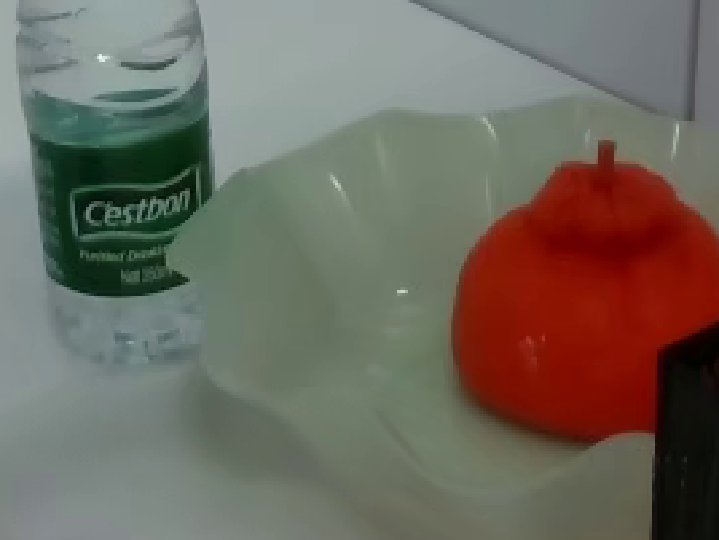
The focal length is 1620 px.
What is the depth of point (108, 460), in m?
0.49
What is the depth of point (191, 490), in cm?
47.5
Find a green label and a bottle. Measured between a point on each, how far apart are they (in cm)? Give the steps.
Green label: pixel (116, 205), depth ≈ 51.0 cm
Bottle: pixel (111, 30), depth ≈ 49.2 cm
Offset across the image ≈ 5.3 cm
Depth offset = 51.0 − 49.2 = 1.8 cm
Distance = √(offset across the image² + depth offset²) = √(5.3² + 1.8²) = 5.6 cm
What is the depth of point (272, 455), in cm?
48.8
